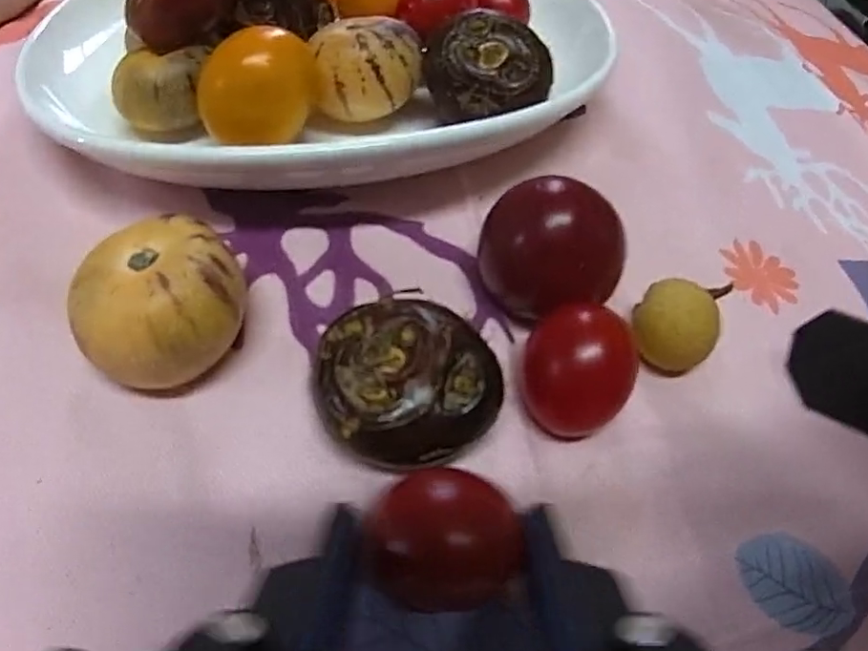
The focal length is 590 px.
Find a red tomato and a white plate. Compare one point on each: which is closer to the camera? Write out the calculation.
Red tomato: at (579, 354), depth: about 13.2 cm
White plate: at (74, 49), depth: about 20.0 cm
Compare the depths: 13.2 < 20.0
Closer: red tomato
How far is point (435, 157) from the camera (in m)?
0.160
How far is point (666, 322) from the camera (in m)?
0.152
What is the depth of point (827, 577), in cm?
13.1
